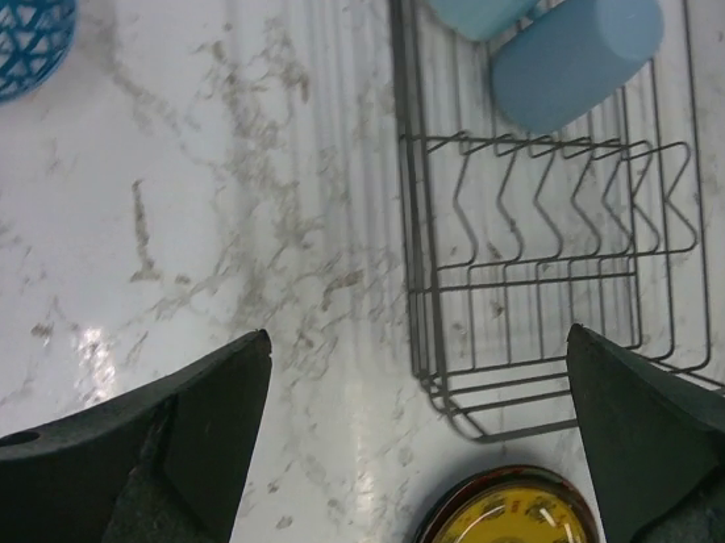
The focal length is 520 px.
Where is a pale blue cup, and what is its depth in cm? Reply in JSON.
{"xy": [592, 42], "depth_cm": 30.2}
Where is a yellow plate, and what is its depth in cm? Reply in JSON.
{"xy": [516, 539], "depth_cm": 38.7}
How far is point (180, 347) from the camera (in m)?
0.32
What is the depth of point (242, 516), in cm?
33.2
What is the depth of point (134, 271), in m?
0.31
